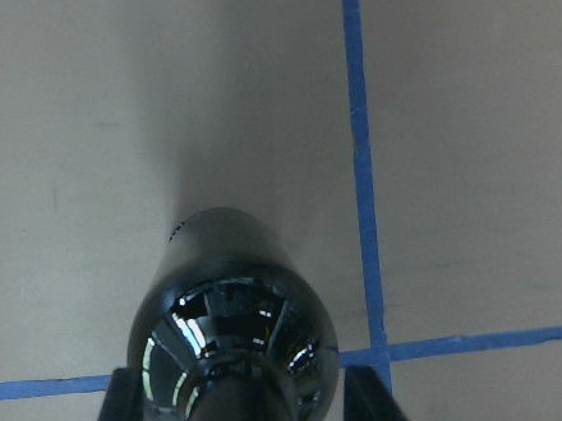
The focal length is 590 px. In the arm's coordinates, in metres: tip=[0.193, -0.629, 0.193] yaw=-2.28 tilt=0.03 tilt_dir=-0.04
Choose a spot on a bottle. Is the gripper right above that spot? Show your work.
Bottle: pixel (230, 350)
Where the gripper would land: (242, 399)
Gap right in the image: about -0.002 m
Gap up in the image: about 0.004 m
Image right, in the arm's axes = (cos(yaw), sin(yaw)) = (cos(-2.28), sin(-2.28)) = (-0.651, -0.759)
Image up, in the arm's axes = (-sin(yaw), cos(yaw)) = (0.759, -0.651)
Move = gap right * image right + gap up * image up = -0.002 * (-0.651, -0.759) + 0.004 * (0.759, -0.651) = (0.004, -0.001) m
New position = tip + move = (0.193, -0.629) + (0.004, -0.001) = (0.197, -0.630) m
Length of the move = sqrt(0.004^2 + (-0.001)^2) = 0.004 m
Lined up (within 0.02 m)? 0.004 < 0.02, so yes
